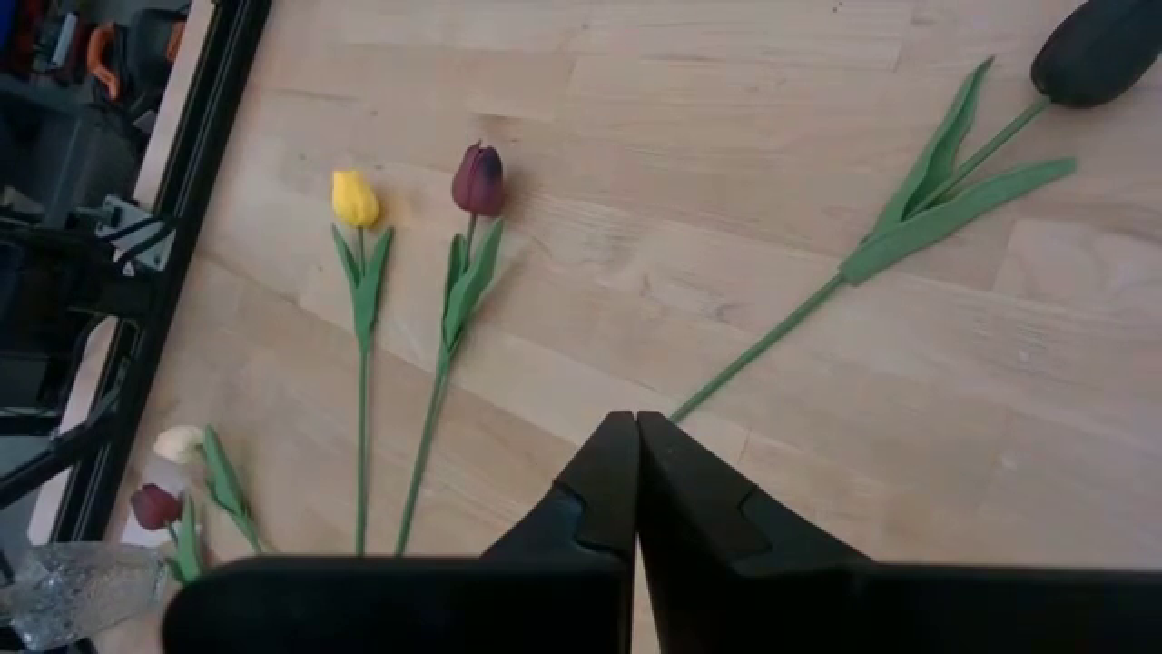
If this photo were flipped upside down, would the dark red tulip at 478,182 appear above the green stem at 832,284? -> no
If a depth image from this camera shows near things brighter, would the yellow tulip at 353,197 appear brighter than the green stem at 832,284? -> no
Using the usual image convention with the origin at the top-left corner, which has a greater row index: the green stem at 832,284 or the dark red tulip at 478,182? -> the green stem
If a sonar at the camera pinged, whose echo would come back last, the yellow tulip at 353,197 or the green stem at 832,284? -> the yellow tulip
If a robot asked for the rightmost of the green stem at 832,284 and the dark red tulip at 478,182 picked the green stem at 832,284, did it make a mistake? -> no
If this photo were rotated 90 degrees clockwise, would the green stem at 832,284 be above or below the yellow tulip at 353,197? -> below
